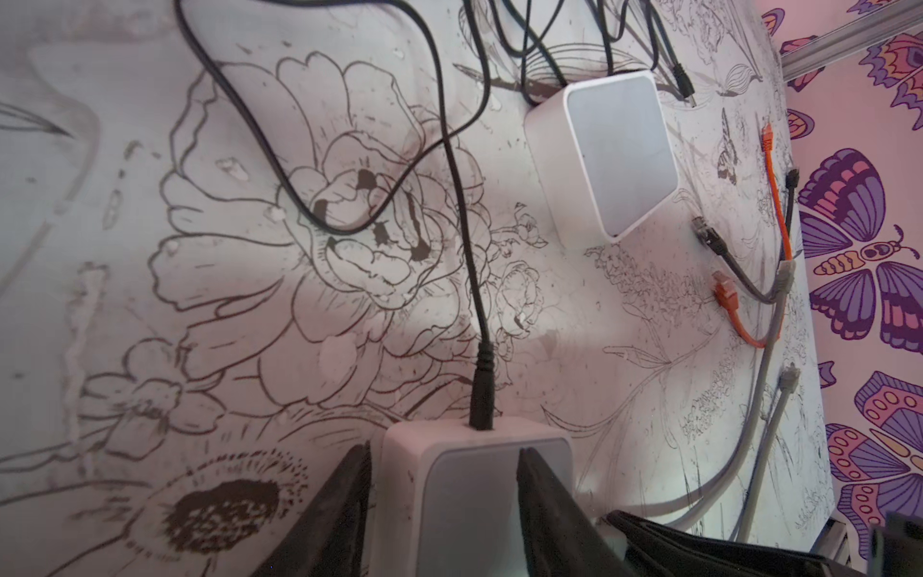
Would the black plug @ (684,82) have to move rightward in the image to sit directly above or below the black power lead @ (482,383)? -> no
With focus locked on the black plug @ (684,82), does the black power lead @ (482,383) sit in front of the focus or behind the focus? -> in front of the focus
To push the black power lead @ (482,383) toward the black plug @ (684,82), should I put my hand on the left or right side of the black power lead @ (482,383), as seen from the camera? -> left
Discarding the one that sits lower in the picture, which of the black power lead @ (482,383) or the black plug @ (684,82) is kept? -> the black plug
